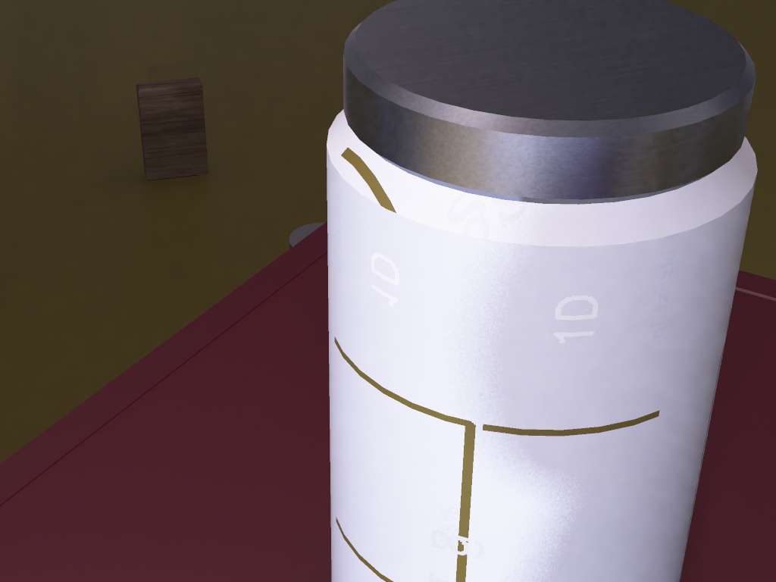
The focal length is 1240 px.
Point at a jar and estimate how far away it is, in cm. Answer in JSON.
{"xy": [530, 286], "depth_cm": 20.8}
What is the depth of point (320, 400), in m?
0.373
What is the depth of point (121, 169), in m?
3.065
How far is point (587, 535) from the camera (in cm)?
23.8
